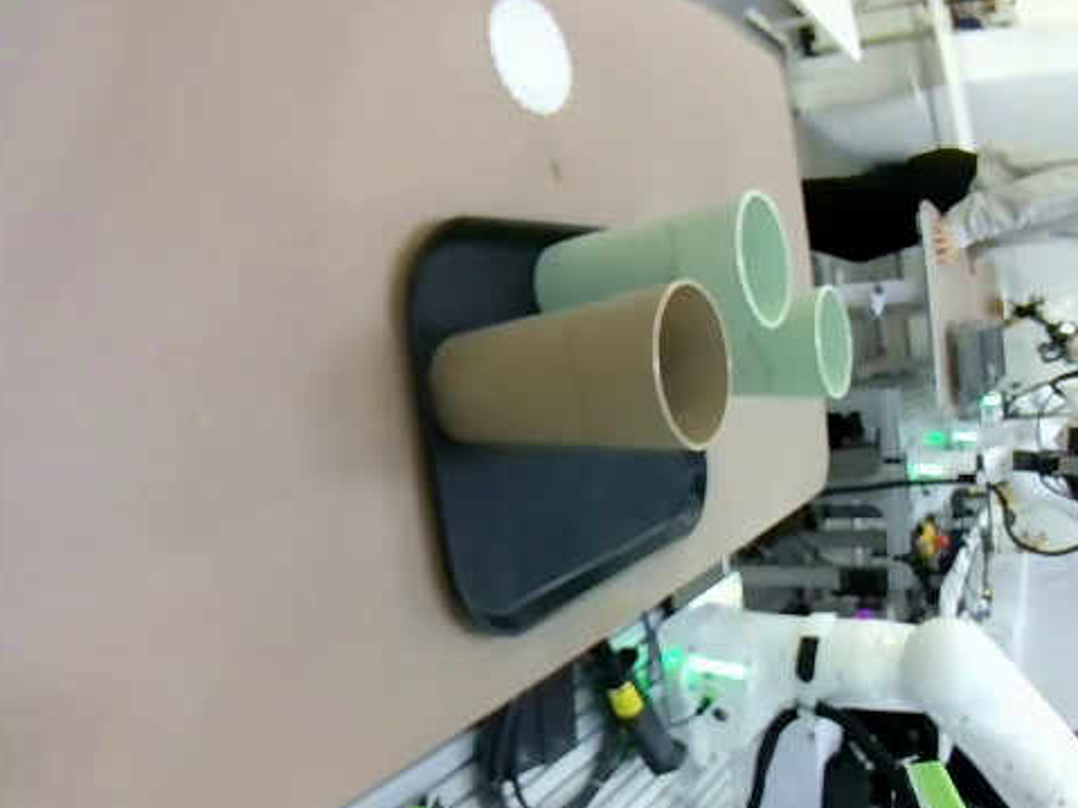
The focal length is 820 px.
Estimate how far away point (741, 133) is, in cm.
88.3
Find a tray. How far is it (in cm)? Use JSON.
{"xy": [536, 525], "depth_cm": 55.5}
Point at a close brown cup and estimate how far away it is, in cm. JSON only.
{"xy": [626, 370], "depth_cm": 38.4}
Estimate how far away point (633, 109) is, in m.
0.676
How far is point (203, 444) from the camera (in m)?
0.341
